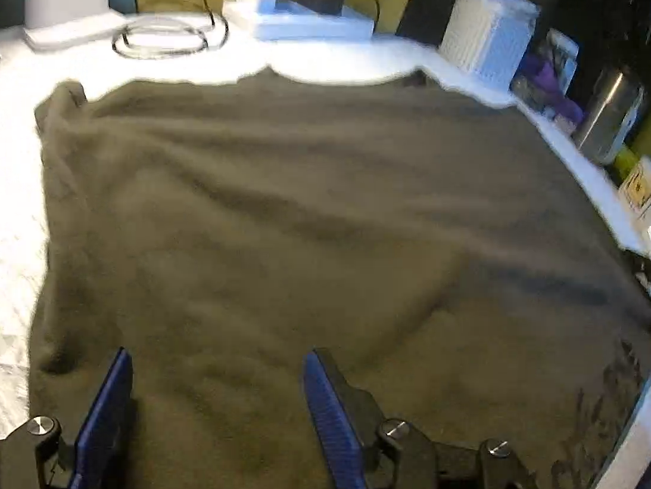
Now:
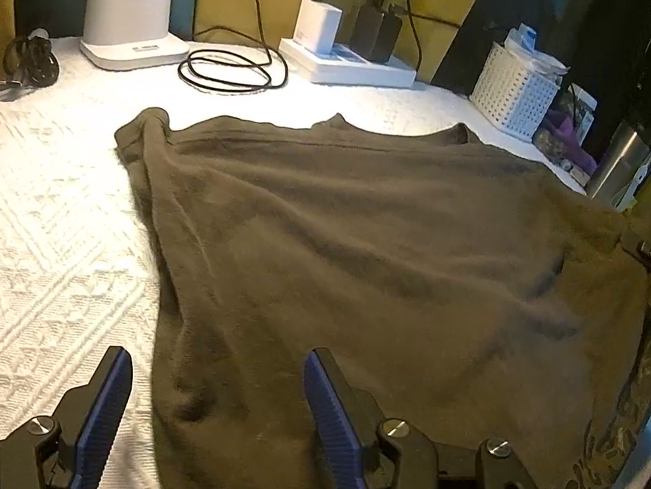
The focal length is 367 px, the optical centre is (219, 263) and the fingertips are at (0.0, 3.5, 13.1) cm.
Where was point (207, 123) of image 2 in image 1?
[122, 88]
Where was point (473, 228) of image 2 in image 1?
[422, 172]
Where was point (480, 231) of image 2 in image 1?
[435, 176]
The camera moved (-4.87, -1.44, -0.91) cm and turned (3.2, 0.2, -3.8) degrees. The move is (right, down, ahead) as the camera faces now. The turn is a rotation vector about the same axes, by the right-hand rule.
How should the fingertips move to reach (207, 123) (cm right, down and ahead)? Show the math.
In image 1: (122, 88)
Lens distortion: too large to triangulate
Depth: about 22.1 cm
Right of the camera: about -0.8 cm
Down from the camera: about -8.9 cm
From the fingertips = (right, down, depth) - fingertips = (-0.8, -8.9, 22.1) - (0.0, 3.5, 13.1) = (-0.8, -12.4, 9.0) cm
Between the fingers? no
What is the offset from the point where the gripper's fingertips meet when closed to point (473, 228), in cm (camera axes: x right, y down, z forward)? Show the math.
In image 1: (422, 172)
Lens distortion: too large to triangulate
Depth: about 22.2 cm
Right of the camera: about 18.7 cm
Down from the camera: about -2.6 cm
From the fingertips = (right, down, depth) - fingertips = (18.7, -2.6, 22.2) - (0.0, 3.5, 13.1) = (18.7, -6.1, 9.1) cm
Between the fingers? no
